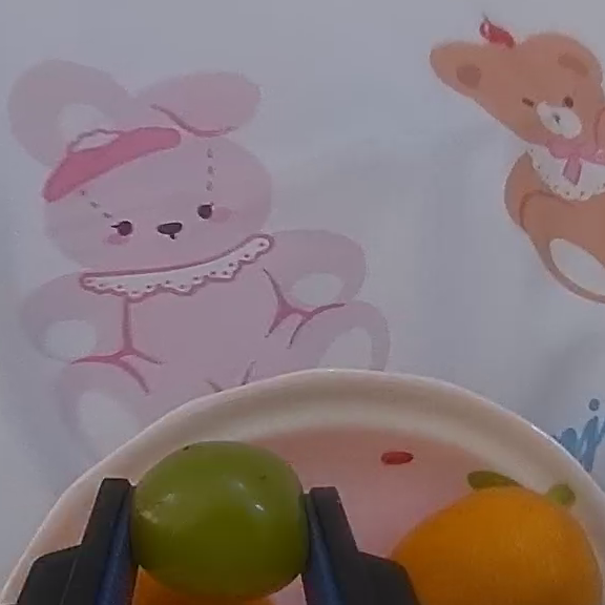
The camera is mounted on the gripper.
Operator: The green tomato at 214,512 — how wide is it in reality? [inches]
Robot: 1.2 inches
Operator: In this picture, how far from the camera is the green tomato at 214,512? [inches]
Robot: 4.1 inches
